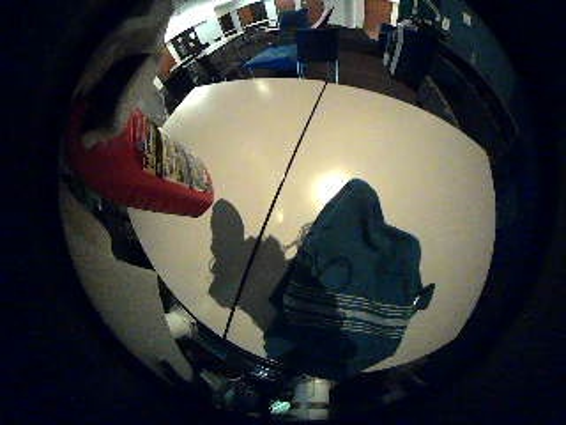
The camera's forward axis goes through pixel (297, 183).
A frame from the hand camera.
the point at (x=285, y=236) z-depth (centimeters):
23.9
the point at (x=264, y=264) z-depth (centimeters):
21.9
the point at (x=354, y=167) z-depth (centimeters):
28.3
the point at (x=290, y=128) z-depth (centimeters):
34.4
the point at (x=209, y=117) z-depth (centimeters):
42.3
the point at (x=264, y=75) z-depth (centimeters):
184.9
